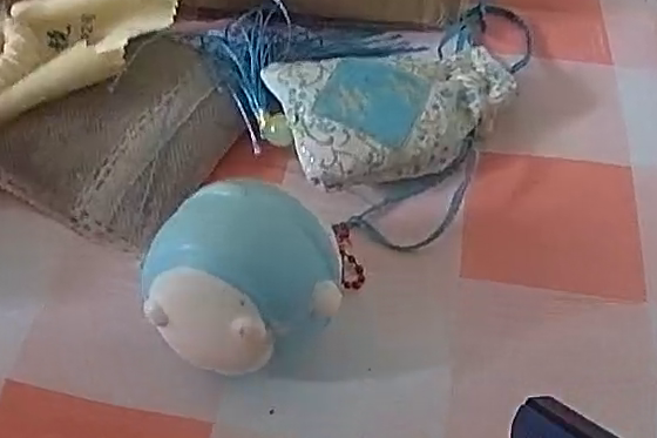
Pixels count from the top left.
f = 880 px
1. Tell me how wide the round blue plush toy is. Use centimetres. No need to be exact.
5 centimetres
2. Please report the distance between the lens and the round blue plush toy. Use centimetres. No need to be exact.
19 centimetres
